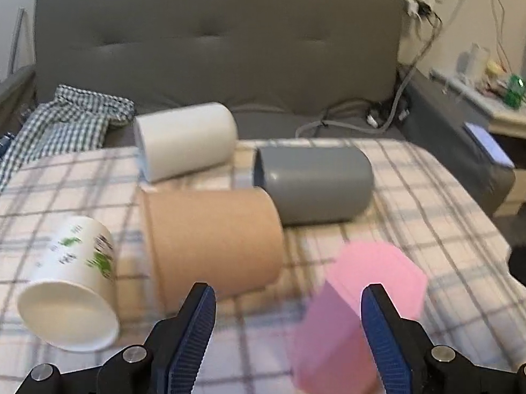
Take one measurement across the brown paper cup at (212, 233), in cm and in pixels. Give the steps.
Physical size: about 7.0 cm
Opposite edges: (203, 190), (226, 296)
Apparent size = sqrt((226 - 203)^2 + (296 - 190)^2) = 108 px
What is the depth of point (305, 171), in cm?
26.8
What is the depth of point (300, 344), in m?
0.179
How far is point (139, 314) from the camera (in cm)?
21.4
